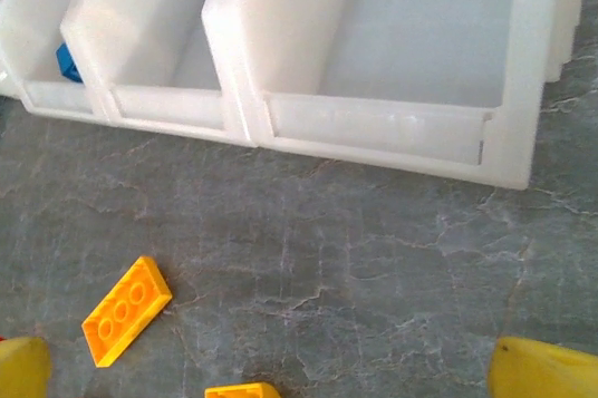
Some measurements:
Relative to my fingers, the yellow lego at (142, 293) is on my left.
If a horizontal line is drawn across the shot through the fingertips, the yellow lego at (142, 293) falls above it.
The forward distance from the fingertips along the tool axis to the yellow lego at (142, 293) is 14cm.
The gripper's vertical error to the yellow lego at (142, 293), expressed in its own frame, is 10cm down.
